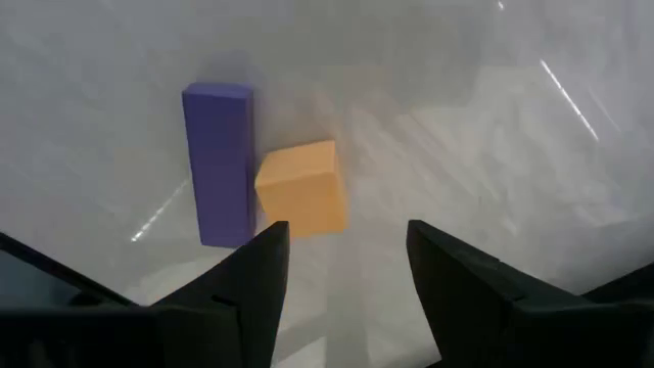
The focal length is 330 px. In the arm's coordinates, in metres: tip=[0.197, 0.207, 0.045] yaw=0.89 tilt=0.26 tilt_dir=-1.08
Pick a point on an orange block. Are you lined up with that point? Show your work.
Orange block: pixel (301, 189)
Spot straight below the gripper: (359, 165)
Offset right in the image: about -0.021 m
Offset up in the image: about 0.006 m (measured in the arm's xy plane; from this camera angle, the point appears below the landing spot)
Image right, in the arm's axes = (cos(yaw), sin(yaw)) = (cos(0.89), sin(0.89)) = (0.629, 0.777)
Image up, in the arm's axes = (-sin(yaw), cos(yaw)) = (-0.777, 0.629)
Move = offset right * image right + offset up * image up = -0.021 * (0.629, 0.777) + 0.006 * (-0.777, 0.629) = (-0.018, -0.013) m
Goal = tip + move = (0.197, 0.207) + (-0.018, -0.013) = (0.179, 0.194) m
Distance to move = sqrt((-0.018)^2 + (-0.013)^2) = 0.022 m
Lined up (within 0.02 m)? 0.022 >= 0.02, so no
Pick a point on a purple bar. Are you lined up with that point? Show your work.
Purple bar: pixel (218, 163)
Spot straight below the gripper: (359, 165)
Offset right in the image: about -0.056 m
Offset up in the image: about 0.009 m
Image right, in the arm's axes = (cos(yaw), sin(yaw)) = (cos(0.89), sin(0.89)) = (0.629, 0.777)
Image up, in the arm's axes = (-sin(yaw), cos(yaw)) = (-0.777, 0.629)
Move = offset right * image right + offset up * image up = -0.056 * (0.629, 0.777) + 0.009 * (-0.777, 0.629) = (-0.042, -0.038) m
Goal = tip + move = (0.197, 0.207) + (-0.042, -0.038) = (0.155, 0.169) m
Distance to move = sqrt((-0.042)^2 + (-0.038)^2) = 0.057 m
Lined up (within 0.02 m)? 0.057 >= 0.02, so no
